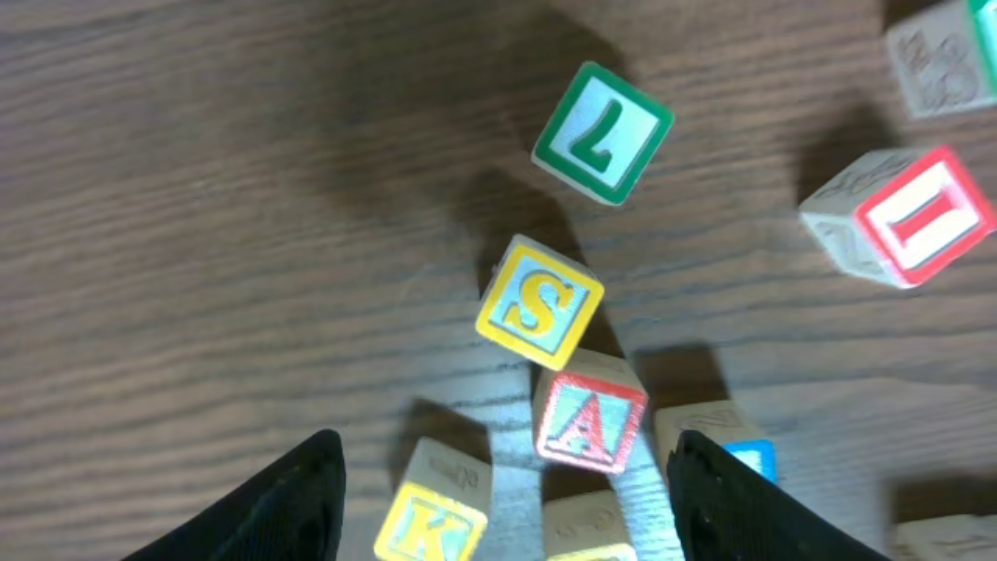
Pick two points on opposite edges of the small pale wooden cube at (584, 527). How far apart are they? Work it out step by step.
Actual size ≈ 2.9 cm
Opposite edges: (545, 529), (626, 525)
Size in the image = √((626 − 545)² + (529 − 525)²) = 81 px
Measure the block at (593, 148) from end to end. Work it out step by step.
Actual size ≈ 3.1 cm
Opposite edges: (572, 184), (632, 86)
Size in the image = √((632 − 572)² + (184 − 86)²) = 115 px
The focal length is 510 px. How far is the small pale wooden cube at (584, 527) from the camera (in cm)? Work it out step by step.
Distance = focal length × actual size ÷ size in the image = 510 × 2.9 ÷ 81 = 18.3 cm
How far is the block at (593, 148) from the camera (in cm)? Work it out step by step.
Distance = focal length × actual size ÷ size in the image = 510 × 3.1 ÷ 115 = 13.7 cm
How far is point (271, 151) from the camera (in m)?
0.175
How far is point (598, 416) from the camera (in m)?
0.156
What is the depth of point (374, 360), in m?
0.187
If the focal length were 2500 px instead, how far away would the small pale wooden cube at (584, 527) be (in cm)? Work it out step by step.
Distance = focal length × actual size ÷ size in the image = 2500 × 2.9 ÷ 81 = 89.5 cm
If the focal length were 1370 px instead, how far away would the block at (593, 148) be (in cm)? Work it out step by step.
Distance = focal length × actual size ÷ size in the image = 1370 × 3.1 ÷ 115 = 36.9 cm
